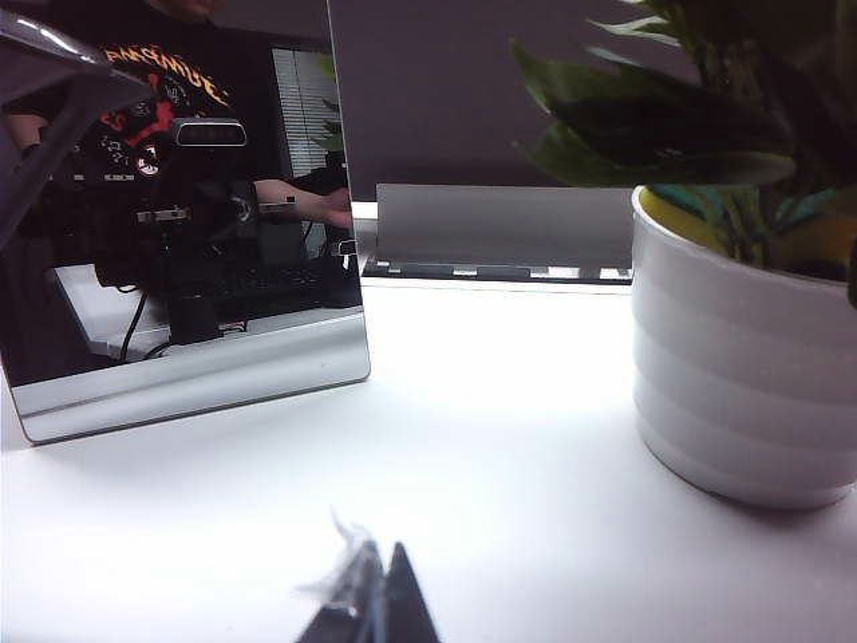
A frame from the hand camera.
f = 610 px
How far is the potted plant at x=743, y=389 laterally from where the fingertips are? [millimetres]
Just about 139 mm to the right.

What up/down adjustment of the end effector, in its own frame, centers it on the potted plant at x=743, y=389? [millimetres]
Move the gripper 74 mm down.

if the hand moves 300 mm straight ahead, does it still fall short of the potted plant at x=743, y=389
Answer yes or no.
no

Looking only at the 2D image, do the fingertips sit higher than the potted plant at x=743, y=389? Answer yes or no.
No.

